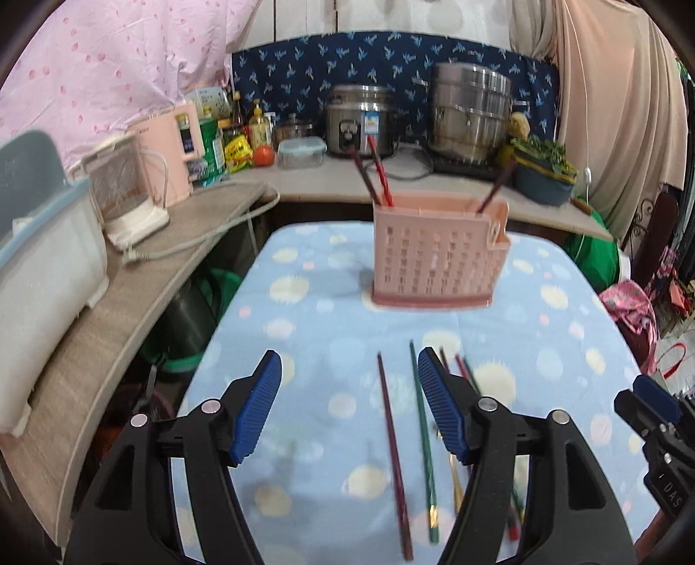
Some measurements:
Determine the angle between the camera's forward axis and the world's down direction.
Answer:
50°
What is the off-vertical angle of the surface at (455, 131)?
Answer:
9°
